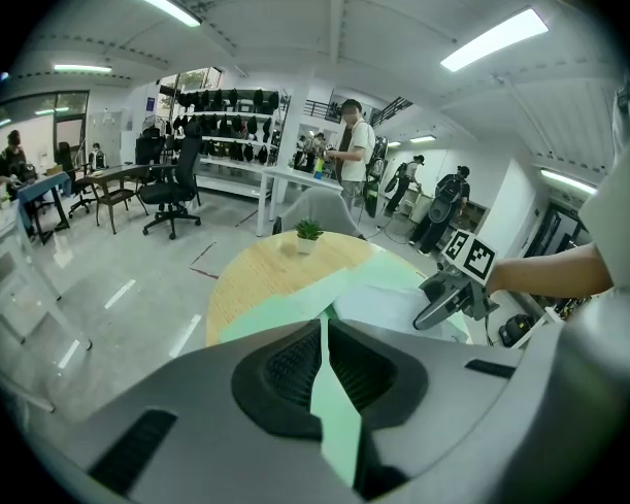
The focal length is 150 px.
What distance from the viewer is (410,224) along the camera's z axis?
3.332 metres

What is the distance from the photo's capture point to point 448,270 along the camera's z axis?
0.770ft

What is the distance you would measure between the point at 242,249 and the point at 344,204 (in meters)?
1.090

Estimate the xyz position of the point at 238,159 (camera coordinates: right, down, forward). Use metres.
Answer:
(-1.272, -1.522, 2.190)

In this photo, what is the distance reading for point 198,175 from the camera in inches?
107.10

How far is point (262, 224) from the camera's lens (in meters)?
1.688

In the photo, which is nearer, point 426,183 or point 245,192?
point 245,192

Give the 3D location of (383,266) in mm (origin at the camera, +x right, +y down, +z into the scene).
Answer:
(202, 44, 440)

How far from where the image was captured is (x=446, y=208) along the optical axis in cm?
209.7

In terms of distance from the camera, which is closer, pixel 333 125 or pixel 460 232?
pixel 460 232

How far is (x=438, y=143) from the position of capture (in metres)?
2.999

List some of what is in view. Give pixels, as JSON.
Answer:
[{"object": "raised green cover", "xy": [334, 418]}]

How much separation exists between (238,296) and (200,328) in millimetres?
868

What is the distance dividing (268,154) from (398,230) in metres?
3.048

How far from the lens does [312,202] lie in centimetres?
93.8

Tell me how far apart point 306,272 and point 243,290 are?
13.9 cm

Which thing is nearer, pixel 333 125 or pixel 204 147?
pixel 204 147

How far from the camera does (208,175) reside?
283.1cm
